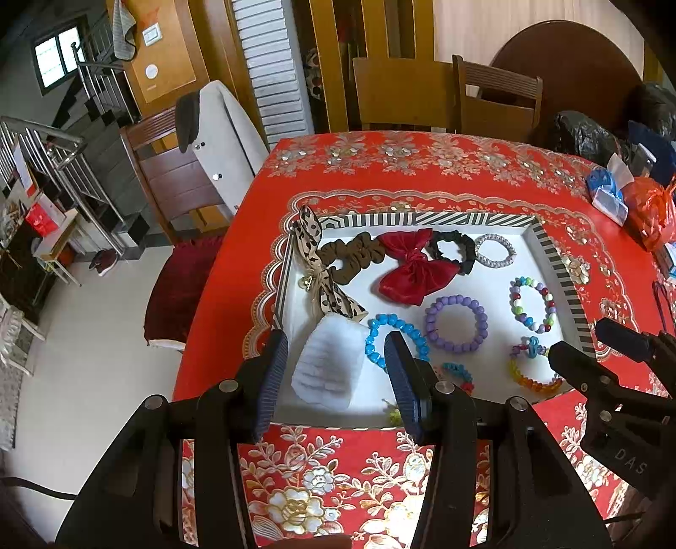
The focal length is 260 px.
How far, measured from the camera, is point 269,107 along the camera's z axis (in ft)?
2.84

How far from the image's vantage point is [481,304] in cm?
24.8

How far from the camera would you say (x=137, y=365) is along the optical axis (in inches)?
40.59

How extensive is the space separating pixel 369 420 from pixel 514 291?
0.699ft

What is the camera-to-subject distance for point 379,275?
0.933 ft

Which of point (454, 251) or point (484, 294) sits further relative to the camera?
point (454, 251)

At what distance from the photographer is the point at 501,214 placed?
274mm

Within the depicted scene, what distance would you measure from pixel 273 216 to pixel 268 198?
0.05 m

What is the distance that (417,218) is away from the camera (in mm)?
292

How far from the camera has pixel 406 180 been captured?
0.39 m

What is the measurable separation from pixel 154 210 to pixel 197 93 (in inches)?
17.52

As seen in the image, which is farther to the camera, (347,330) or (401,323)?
(401,323)

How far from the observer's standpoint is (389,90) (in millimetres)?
743

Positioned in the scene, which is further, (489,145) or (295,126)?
(295,126)

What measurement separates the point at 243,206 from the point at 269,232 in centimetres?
9.2

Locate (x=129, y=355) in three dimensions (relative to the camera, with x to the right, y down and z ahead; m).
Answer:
(-1.148, 0.445, 1.065)

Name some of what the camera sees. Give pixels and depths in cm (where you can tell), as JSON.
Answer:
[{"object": "blue bead bracelet", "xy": [371, 349]}, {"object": "white folded cloth", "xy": [330, 366], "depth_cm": 19.4}]

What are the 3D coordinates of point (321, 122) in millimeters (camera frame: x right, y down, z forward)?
(-63, -706, 1046)
